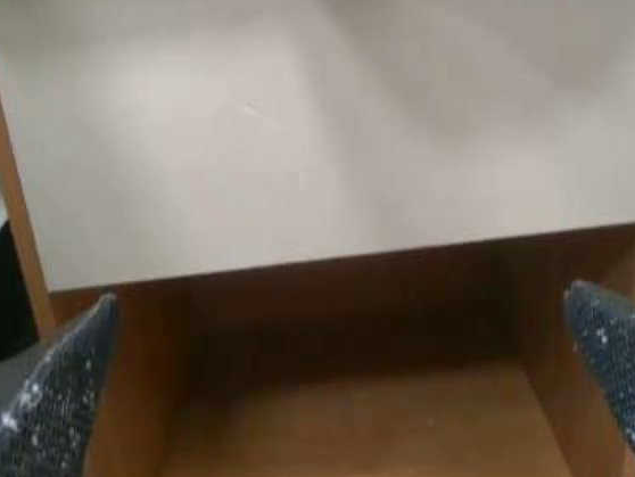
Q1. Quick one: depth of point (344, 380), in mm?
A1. 604 millimeters

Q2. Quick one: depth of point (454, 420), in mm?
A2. 549 millimeters

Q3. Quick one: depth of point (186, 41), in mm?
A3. 292 millimeters

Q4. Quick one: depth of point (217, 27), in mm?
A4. 290 millimeters

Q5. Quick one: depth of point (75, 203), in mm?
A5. 320 millimeters

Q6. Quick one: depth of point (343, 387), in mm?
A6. 598 millimeters

